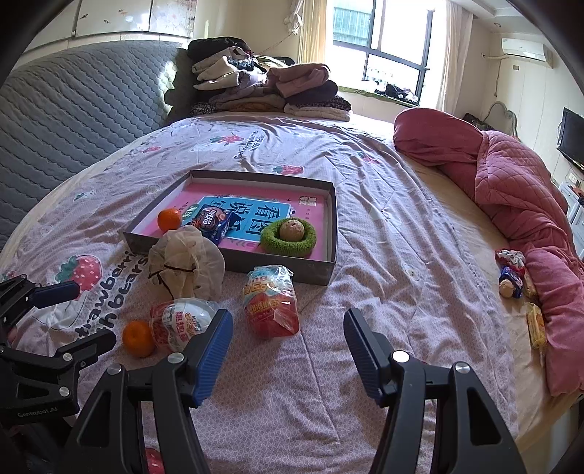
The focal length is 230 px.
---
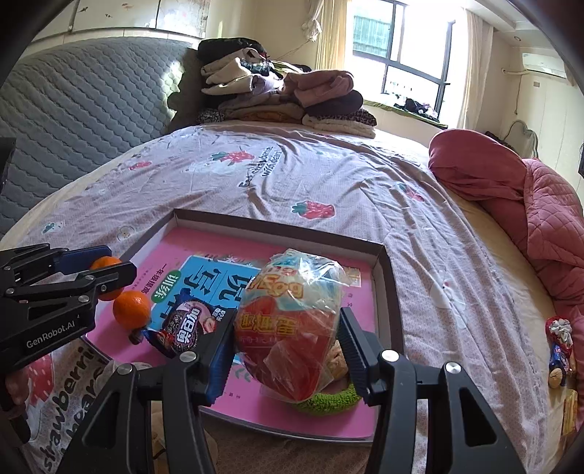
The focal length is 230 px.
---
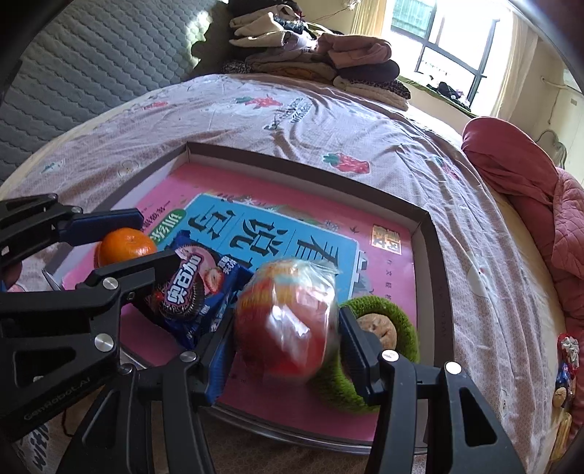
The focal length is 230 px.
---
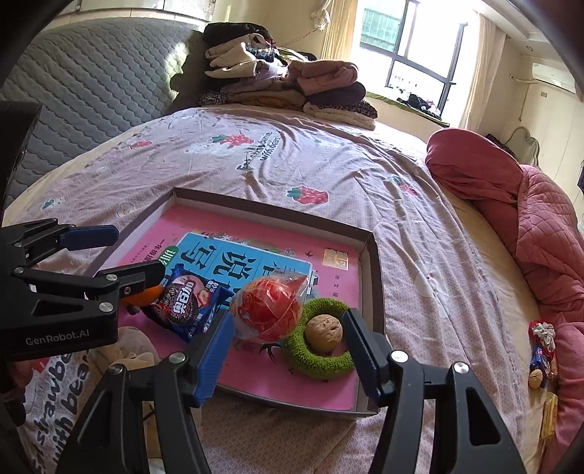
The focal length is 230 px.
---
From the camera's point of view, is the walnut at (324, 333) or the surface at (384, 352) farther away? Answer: the walnut at (324, 333)
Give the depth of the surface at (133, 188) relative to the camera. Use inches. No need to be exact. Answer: 13 inches
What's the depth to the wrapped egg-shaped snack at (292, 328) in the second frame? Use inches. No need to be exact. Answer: 3 inches
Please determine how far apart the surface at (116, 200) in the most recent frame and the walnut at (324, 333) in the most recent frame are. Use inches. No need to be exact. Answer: 15 inches
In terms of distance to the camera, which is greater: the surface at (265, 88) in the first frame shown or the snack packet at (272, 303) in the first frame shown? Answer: the surface at (265, 88) in the first frame shown
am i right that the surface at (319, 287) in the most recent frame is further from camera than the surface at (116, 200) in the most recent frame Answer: no
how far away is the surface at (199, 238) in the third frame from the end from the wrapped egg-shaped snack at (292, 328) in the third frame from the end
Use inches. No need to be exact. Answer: 10 inches
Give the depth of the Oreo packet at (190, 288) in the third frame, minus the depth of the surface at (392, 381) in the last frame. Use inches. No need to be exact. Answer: 2 inches
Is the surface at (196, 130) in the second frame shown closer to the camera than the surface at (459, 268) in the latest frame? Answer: no
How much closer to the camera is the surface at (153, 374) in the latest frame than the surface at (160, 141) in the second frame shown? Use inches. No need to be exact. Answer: 22 inches
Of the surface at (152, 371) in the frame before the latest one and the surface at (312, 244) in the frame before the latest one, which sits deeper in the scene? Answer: the surface at (312, 244) in the frame before the latest one
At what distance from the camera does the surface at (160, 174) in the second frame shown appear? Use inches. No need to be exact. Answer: 17 inches
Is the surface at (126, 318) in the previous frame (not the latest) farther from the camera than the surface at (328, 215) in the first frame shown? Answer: no
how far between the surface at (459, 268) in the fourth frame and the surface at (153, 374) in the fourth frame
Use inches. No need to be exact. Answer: 17 inches
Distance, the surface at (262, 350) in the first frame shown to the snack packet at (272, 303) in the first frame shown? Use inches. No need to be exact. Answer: 2 inches
